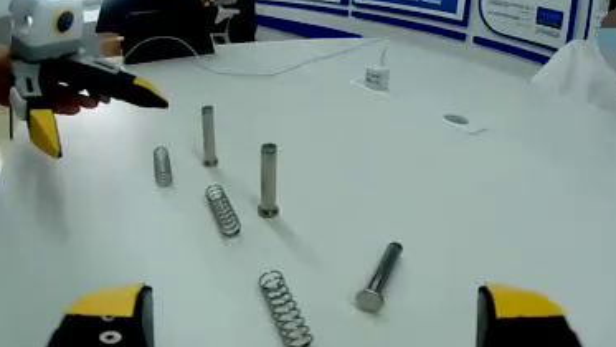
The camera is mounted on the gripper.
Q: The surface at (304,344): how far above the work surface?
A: Around 0.0cm
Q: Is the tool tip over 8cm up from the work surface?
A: No
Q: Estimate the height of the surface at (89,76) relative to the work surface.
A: Around 8.3cm
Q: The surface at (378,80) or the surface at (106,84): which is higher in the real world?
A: The surface at (106,84)
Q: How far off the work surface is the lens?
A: Around 16.7cm
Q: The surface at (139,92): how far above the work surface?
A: Around 5.9cm
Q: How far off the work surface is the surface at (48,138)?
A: Around 6.6cm
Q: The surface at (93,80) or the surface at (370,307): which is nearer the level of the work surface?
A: The surface at (370,307)
